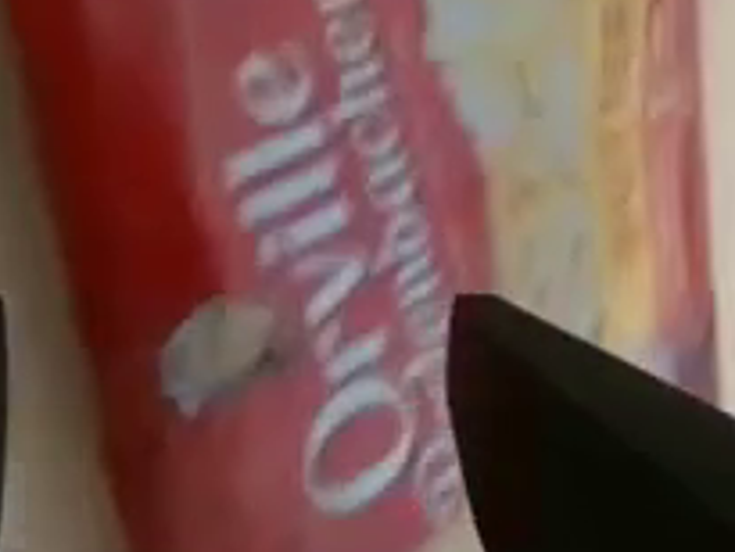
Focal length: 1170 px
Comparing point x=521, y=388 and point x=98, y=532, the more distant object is point x=98, y=532.
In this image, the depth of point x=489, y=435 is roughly 10.2 centimetres.
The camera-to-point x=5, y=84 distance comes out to 11.4 centimetres.
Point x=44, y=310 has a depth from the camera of 12.3 centimetres.
